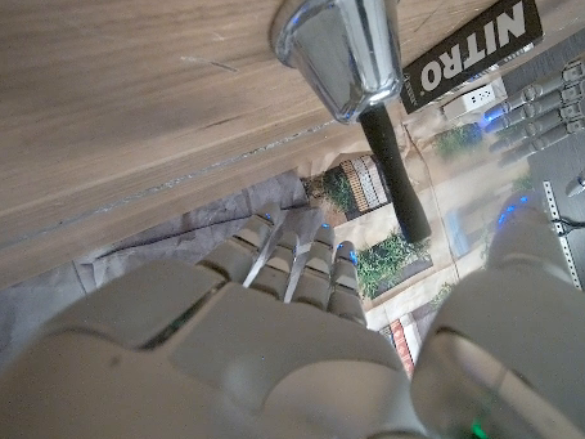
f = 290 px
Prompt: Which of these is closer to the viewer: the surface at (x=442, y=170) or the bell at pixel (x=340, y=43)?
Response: The nearer one is the bell at pixel (x=340, y=43).

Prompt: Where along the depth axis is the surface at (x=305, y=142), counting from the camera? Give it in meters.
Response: About 0.433 meters from the camera.

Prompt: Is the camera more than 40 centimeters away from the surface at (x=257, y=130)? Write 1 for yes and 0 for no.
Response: 0

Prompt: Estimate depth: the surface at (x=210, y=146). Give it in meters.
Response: Estimated at 0.273 meters.

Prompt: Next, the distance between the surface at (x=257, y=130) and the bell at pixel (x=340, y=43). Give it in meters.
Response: Close to 0.169 meters.

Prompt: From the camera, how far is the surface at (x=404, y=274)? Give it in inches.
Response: It's about 27.2 inches away.

